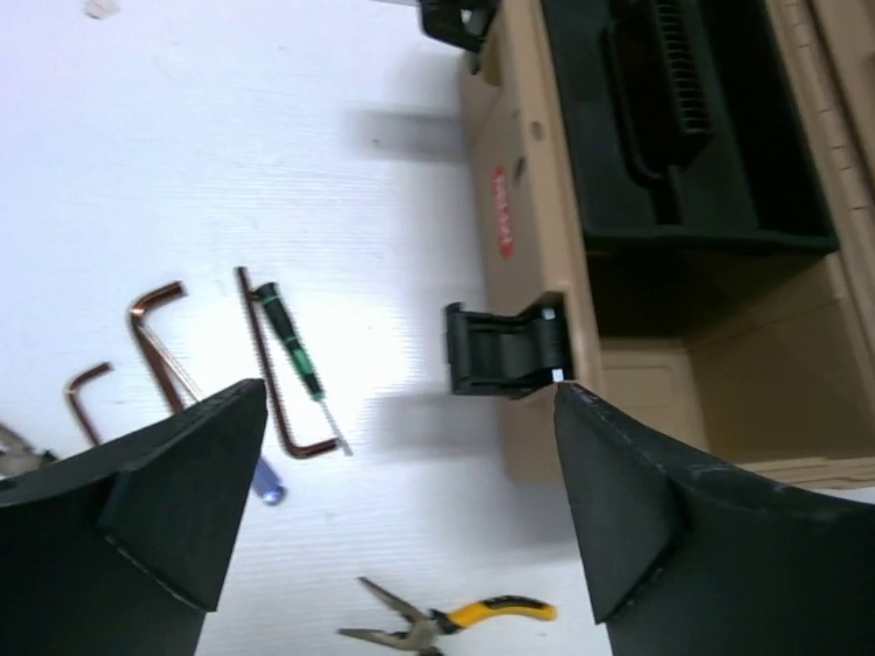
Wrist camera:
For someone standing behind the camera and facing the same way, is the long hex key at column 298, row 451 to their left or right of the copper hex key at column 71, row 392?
right
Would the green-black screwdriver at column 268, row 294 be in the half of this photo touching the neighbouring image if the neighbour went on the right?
no
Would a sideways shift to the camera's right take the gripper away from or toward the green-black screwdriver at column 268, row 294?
away from
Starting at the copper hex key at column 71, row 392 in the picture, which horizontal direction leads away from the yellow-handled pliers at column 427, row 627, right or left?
left
